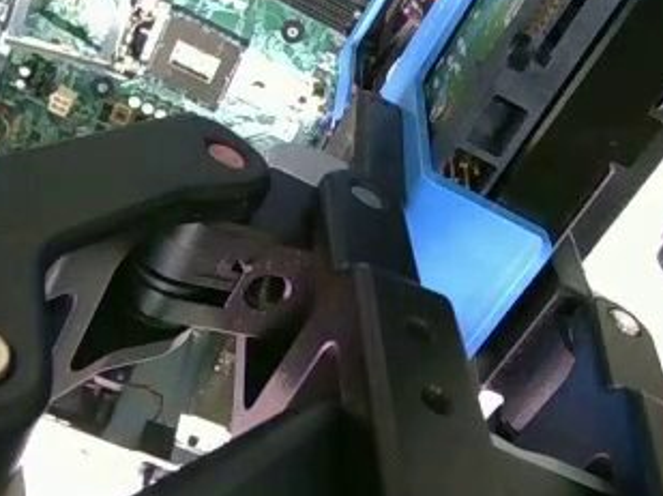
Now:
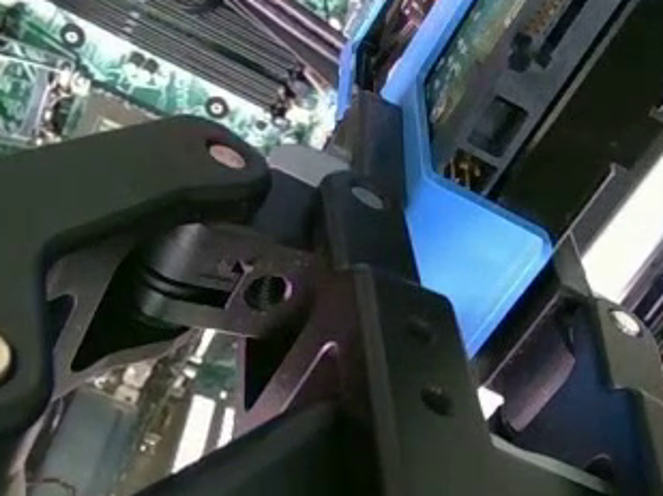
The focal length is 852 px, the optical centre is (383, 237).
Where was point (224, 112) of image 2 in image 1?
[299, 36]
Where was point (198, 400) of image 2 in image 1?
hidden
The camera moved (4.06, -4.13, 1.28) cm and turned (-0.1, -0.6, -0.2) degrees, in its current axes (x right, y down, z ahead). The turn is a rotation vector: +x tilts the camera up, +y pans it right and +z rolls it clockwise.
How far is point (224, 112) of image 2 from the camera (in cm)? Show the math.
In image 1: (299, 36)
Lens distortion: small
With the camera's turn undone = (299, 36) rotated by (0.1, 0.6, 0.2) degrees = (309, 34)
Disparity in x = 309 − 224 = 85 px
Pixels from centre = 309 − 383 = -74 px
Depth = (focal length × move right − pixels from centre × move ahead) / disparity = (852 × 4.06 − (-74) × 1.28) / 85 = (3459.12 − (-94.72)) / 85 = 3553.84 / 85 = 41.8 cm
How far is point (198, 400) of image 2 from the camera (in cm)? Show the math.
In image 1: hidden, so can't triangulate
Depth ≈ 49.4 cm
